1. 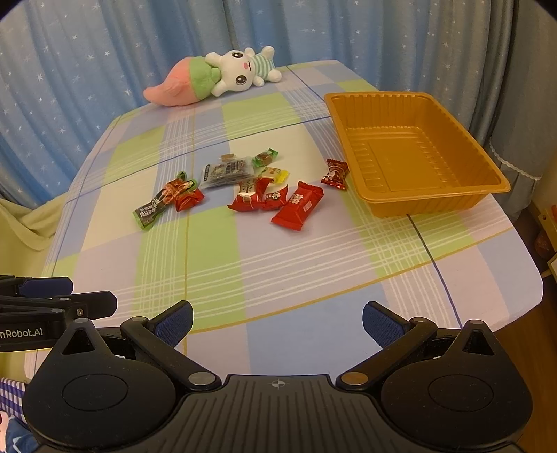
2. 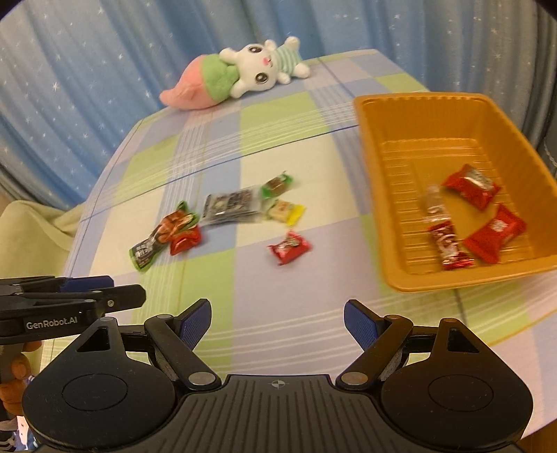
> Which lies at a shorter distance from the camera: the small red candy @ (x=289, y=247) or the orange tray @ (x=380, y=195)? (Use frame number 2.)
the orange tray
